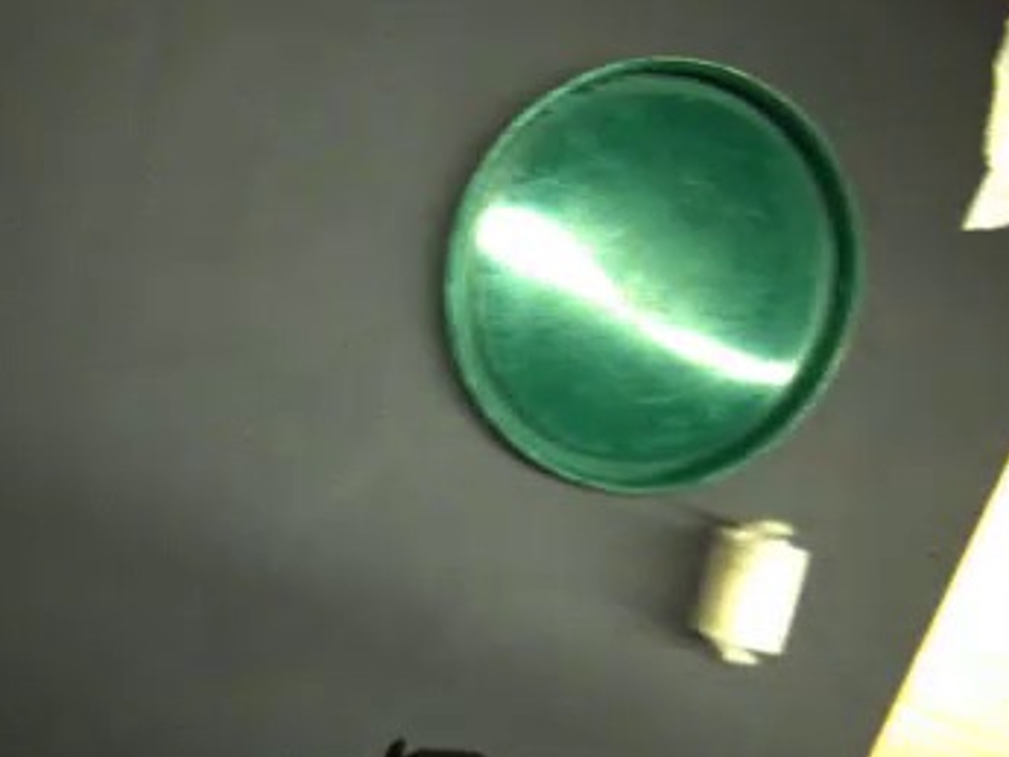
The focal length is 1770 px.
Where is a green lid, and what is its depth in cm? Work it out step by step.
Position in the image: (653, 273)
Edge pixels: (650, 59), (650, 492)
Apparent span = 492 - 59 = 433 px
True span ≈ 7.8 cm
Depth = focal length × true span / apparent span = 1770 × 7.8 / 433 = 31.9 cm
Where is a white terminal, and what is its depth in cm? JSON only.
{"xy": [747, 588], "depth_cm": 32.6}
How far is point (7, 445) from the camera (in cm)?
31.7
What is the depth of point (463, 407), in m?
0.326
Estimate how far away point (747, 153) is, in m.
0.323
